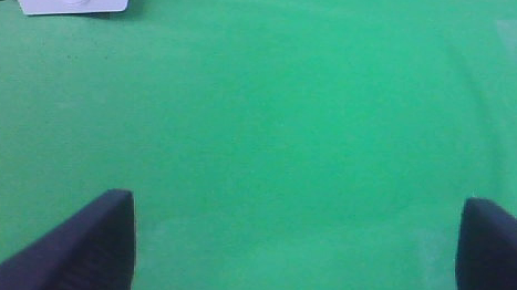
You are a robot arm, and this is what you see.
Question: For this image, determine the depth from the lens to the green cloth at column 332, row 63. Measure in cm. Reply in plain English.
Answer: Looking through the camera, the green cloth at column 332, row 63 is about 48.0 centimetres away.

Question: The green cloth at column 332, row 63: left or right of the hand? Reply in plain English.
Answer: Relative to my fingers, the green cloth at column 332, row 63 is on my right.

